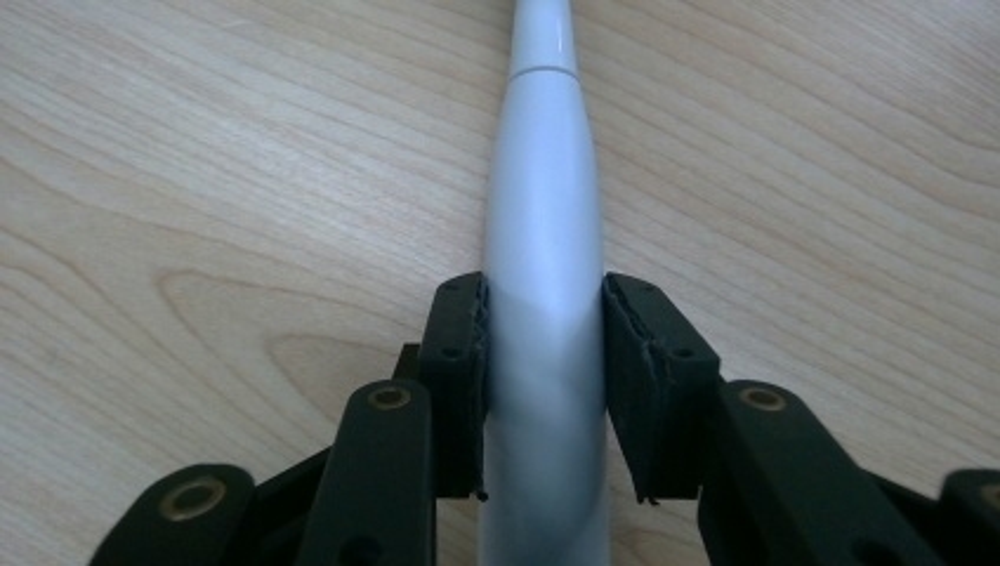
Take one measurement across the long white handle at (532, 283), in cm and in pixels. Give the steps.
Actual size ≈ 2.0 cm
Edge pixels: (489, 283), (600, 283)
Size in the image = 600 − 489 = 111 px
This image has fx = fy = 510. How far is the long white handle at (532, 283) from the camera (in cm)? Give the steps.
Distance = focal length × actual size / size in the image = 510 × 2.0 / 111 = 9.2 cm
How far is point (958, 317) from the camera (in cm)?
12.7
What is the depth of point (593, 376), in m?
0.09
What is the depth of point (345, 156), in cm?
12.1
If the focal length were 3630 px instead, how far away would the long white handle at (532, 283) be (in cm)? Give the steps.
Distance = focal length × actual size / size in the image = 3630 × 2.0 / 111 = 65.4 cm
